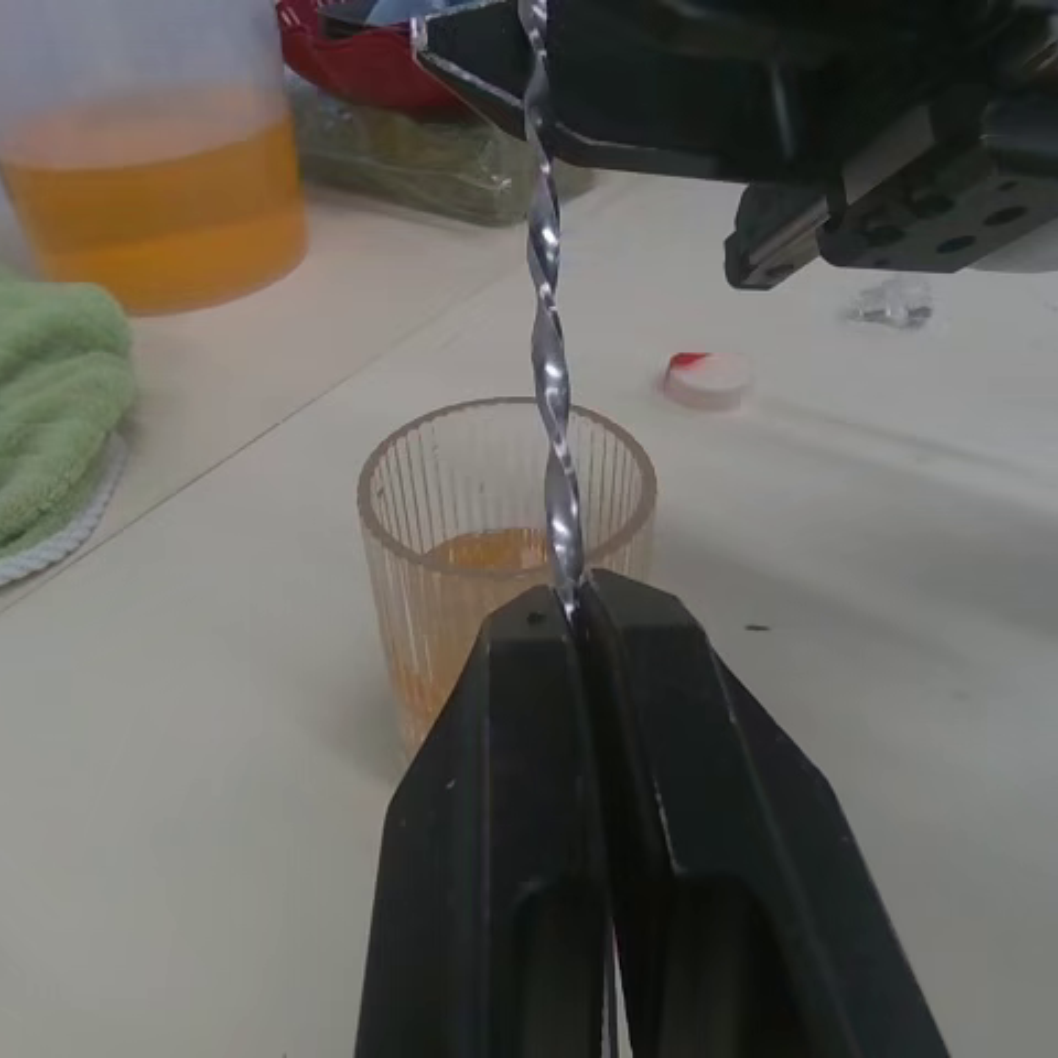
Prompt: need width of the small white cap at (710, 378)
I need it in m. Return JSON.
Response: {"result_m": 0.038}

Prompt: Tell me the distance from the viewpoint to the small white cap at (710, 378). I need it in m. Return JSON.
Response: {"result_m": 0.382}

